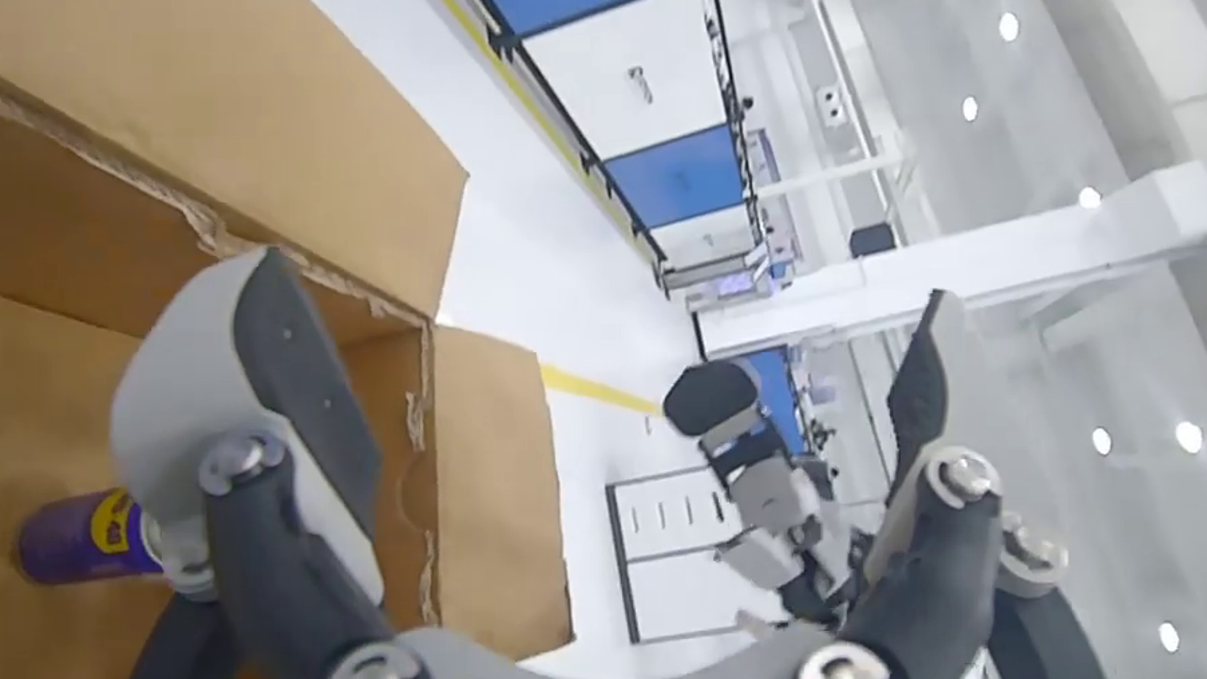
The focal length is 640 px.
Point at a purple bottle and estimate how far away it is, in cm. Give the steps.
Location: (72, 543)
Opposite edges: (82, 494), (91, 581)
Span in pixels = sqrt((91 - 82)**2 + (581 - 494)**2) = 87 px
Actual span ~ 4.2 cm
Distance from the camera = focal length * actual span / span in pixels = 640 * 4.2 / 87 = 30.9 cm
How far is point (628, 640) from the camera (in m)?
2.936
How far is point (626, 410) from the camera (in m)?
4.045
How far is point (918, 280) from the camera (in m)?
6.257
